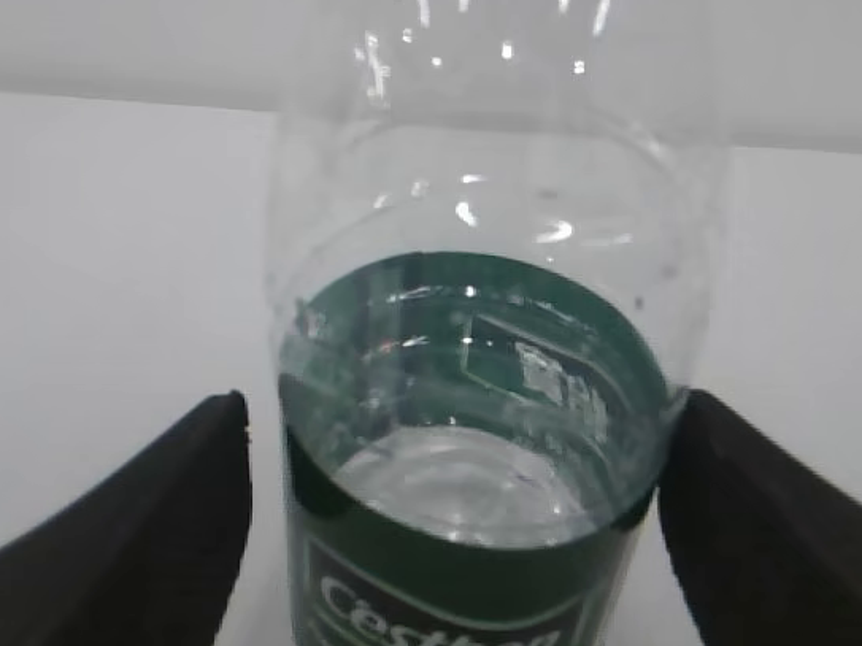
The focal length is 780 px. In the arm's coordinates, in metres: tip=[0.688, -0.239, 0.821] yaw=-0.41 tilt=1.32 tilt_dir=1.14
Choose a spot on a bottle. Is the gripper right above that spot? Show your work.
Bottle: pixel (499, 161)
Going straight down, the gripper lands at: (425, 635)
Gap right in the image ≈ 0.033 m
Gap up in the image ≈ 0.216 m
Image right, in the arm's axes = (cos(yaw), sin(yaw)) = (cos(-0.41), sin(-0.41)) = (0.917, -0.399)
Image up, in the arm's axes = (-sin(yaw), cos(yaw)) = (0.399, 0.917)
Move = gap right × image right + gap up × image up = 0.033 × (0.917, -0.399) + 0.216 × (0.399, 0.917) = (0.116, 0.185) m
New position = tip + move = (0.688, -0.239) + (0.116, 0.185) = (0.804, -0.054) m
Length of the move = √(0.116² + 0.185²) = 0.218 m
Lined up (within 0.02 m)? 0.218 ≥ 0.02, so no
